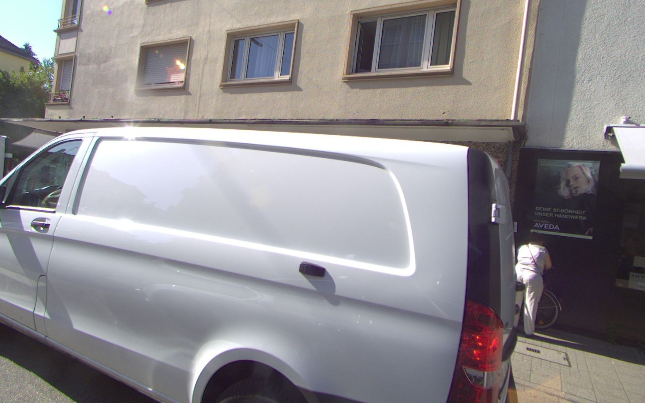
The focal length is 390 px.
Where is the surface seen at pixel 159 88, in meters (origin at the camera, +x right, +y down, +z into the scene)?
(-4.90, -3.25, 11.58)

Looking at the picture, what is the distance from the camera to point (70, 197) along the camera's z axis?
2.73 metres

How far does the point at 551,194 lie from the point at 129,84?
39.5 feet

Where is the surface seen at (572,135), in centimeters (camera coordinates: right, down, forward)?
(405, -102, 656)

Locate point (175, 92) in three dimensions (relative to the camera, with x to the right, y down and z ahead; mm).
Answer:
(-4322, -3053, 11302)

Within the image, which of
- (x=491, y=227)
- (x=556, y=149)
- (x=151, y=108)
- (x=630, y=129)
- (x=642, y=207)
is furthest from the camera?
(x=642, y=207)

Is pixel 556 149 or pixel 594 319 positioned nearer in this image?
pixel 594 319

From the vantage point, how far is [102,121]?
10937 millimetres

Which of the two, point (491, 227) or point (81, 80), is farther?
point (81, 80)

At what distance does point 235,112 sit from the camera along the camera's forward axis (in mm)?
10141

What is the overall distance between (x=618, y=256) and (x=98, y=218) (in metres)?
6.98

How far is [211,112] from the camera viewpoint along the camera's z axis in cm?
1052

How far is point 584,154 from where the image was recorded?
6.42m

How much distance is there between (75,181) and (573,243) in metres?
6.87

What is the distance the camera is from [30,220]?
2.84m

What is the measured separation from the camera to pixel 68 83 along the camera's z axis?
48.0 ft

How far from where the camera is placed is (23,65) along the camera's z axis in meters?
40.1

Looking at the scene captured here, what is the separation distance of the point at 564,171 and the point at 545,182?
0.31 metres

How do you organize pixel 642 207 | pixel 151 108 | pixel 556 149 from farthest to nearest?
pixel 642 207 → pixel 151 108 → pixel 556 149

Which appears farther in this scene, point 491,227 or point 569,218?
point 569,218

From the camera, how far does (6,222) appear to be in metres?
3.00

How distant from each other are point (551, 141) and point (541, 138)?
0.52ft

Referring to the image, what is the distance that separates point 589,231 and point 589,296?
0.98 meters
